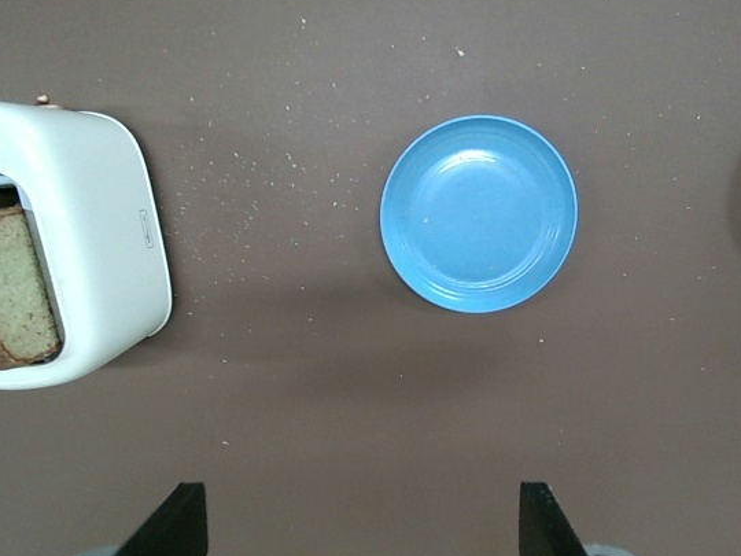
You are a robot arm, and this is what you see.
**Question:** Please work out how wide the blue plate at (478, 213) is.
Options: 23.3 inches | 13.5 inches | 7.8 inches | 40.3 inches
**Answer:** 7.8 inches

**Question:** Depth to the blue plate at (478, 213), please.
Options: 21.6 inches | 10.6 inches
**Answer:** 21.6 inches

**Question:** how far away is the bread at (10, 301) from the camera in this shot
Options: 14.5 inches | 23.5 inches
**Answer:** 14.5 inches

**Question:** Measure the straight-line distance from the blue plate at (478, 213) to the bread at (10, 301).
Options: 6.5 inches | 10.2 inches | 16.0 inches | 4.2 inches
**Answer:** 16.0 inches

